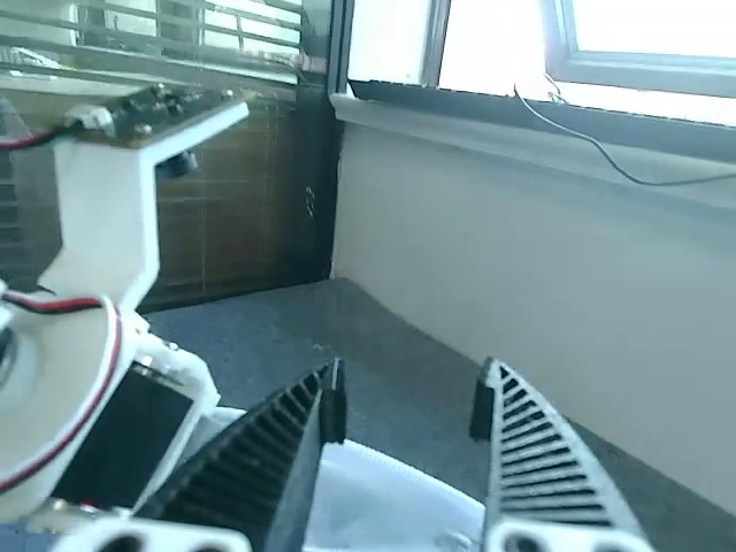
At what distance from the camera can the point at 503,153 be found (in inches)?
20.04

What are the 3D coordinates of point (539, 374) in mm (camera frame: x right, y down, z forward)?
(161, 100, 529)

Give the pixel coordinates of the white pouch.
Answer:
(380,506)

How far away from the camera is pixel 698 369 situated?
0.413 meters

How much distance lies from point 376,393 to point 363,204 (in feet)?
0.955

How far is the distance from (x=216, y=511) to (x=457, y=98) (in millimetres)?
515

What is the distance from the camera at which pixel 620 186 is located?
438 millimetres

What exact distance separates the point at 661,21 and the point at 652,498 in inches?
22.52

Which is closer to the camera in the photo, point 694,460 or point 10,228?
point 694,460

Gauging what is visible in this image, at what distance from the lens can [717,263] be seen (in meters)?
0.390

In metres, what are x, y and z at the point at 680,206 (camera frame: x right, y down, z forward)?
(0.231, -0.054, 0.404)

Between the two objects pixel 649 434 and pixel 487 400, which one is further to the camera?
pixel 649 434

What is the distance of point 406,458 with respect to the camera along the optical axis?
43.7 cm

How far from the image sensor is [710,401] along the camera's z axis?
0.410 m

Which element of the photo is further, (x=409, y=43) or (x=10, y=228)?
(x=409, y=43)

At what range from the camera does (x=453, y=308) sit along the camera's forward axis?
0.609m

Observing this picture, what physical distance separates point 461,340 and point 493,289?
82 mm

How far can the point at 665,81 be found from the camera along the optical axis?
68.6cm
